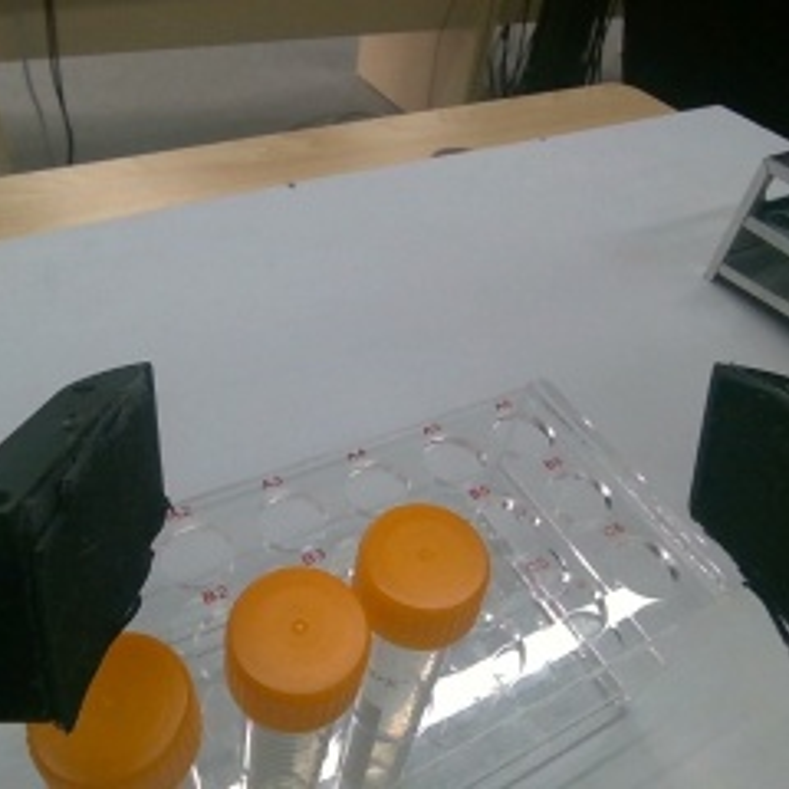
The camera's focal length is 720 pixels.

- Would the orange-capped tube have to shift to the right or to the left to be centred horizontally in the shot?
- Right
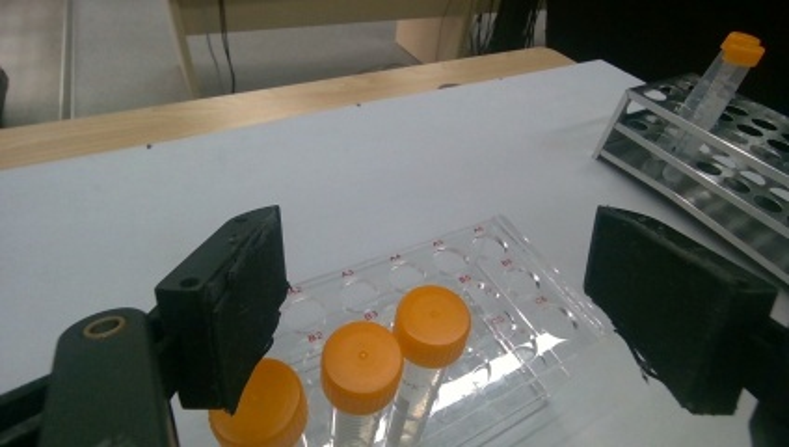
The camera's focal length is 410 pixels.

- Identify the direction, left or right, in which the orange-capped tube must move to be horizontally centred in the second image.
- Right
